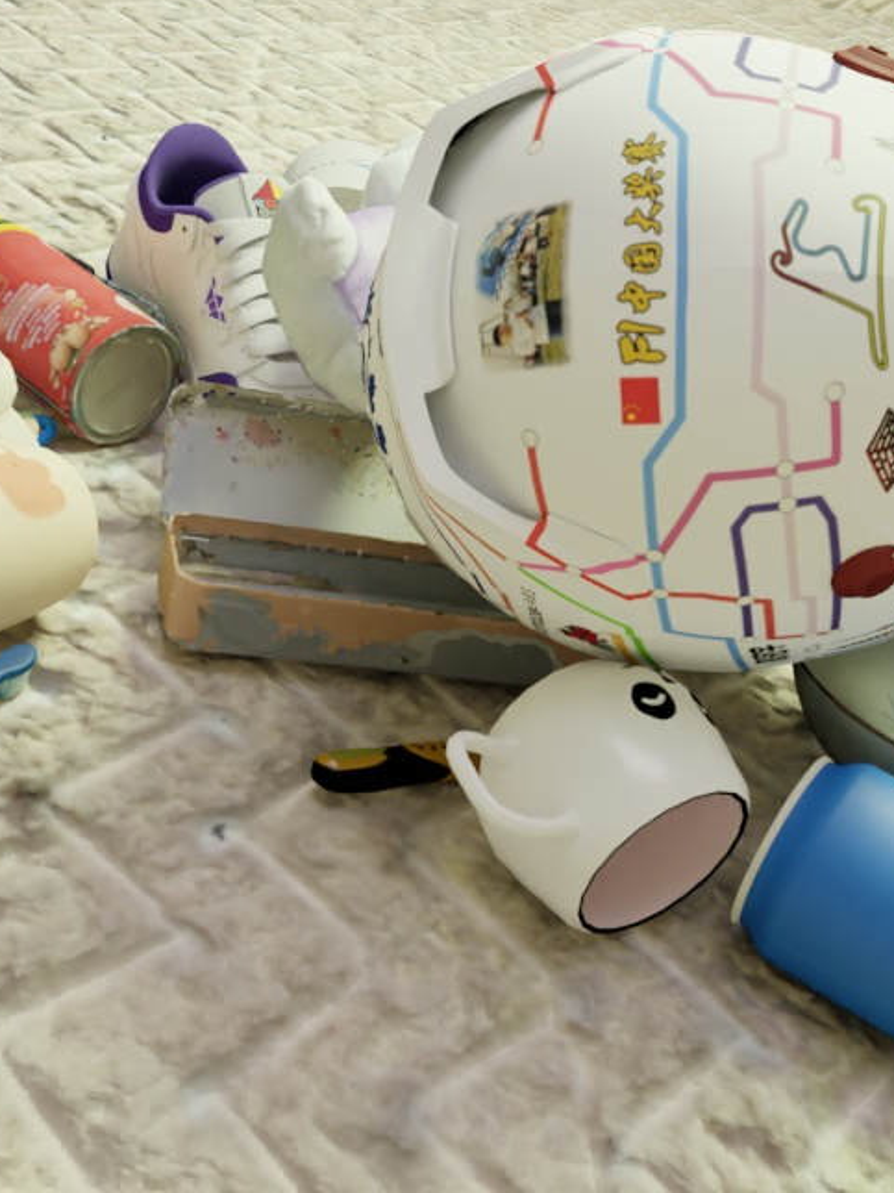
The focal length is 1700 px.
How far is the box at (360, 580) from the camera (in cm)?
75.0
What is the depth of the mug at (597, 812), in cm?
59.0
